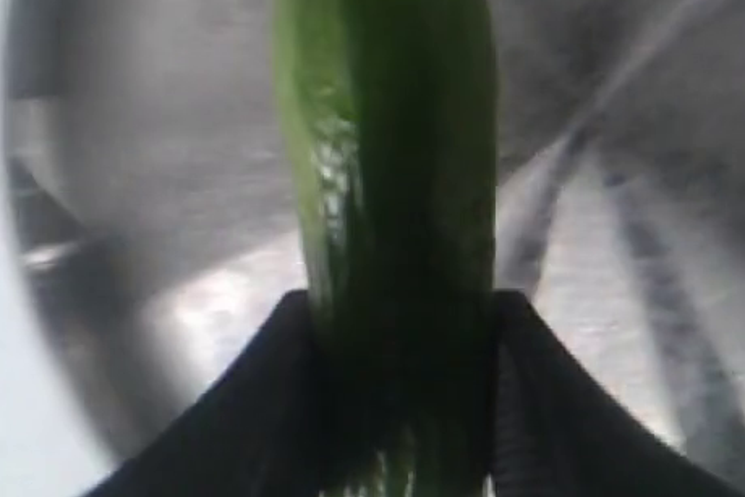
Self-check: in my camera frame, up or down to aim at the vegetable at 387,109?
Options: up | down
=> up
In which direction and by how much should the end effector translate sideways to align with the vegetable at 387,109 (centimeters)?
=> left: 0.2 cm
